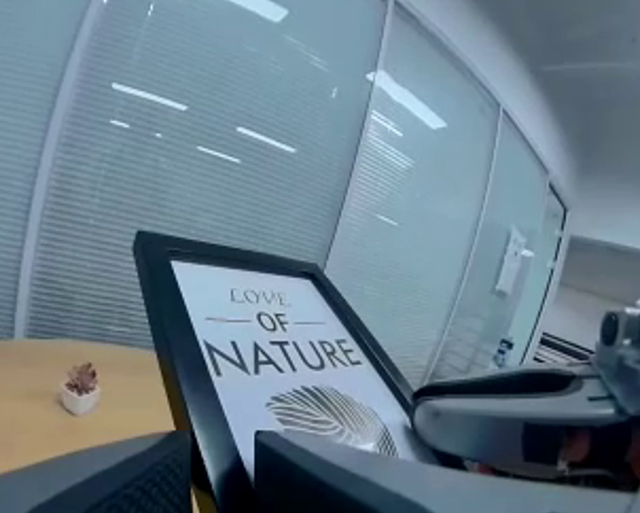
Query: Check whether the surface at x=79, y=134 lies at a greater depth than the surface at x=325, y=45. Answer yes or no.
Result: no
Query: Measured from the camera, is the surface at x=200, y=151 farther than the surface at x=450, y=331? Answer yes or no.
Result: no
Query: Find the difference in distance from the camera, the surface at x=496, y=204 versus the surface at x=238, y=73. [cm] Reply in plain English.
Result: About 116.5 centimeters further away.
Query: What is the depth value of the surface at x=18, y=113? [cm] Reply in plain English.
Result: It's 62.5 centimeters away.
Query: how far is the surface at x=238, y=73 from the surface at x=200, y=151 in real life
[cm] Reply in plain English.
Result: 32.2 centimeters
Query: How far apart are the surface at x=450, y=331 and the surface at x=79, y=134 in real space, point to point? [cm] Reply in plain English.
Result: The distance is about 225.1 centimeters.
